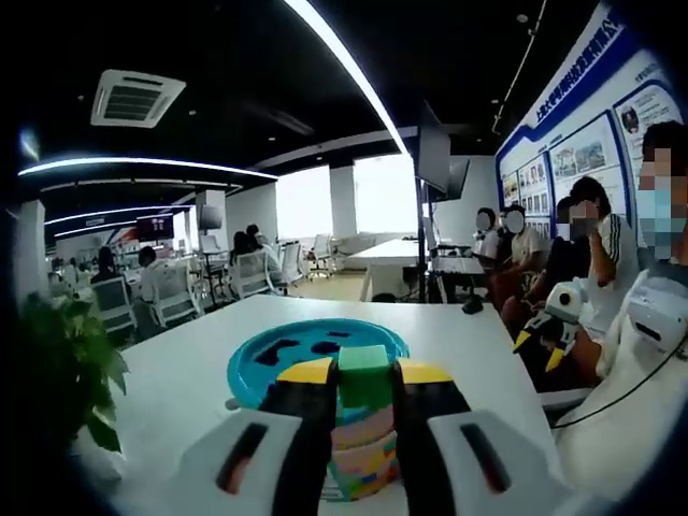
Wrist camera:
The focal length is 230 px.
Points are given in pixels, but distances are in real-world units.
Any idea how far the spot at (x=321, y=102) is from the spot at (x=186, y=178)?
3.70 m.
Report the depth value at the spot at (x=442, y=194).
1.71 m.
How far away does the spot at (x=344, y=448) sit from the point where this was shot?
0.14 m.
